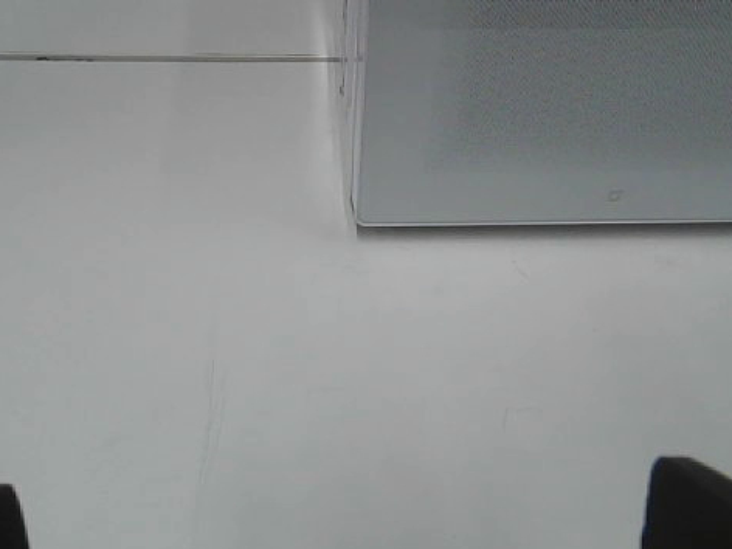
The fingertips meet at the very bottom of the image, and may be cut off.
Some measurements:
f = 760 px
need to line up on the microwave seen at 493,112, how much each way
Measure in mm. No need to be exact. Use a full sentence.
In the plane at right angles to the fingers, the tool must move to align with the microwave seen at 493,112 by 99 mm to the right and 35 mm up.
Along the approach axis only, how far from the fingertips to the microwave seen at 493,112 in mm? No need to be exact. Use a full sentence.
Counting only the direction the gripper points, the microwave seen at 493,112 is ahead of the jaw tips by 387 mm.
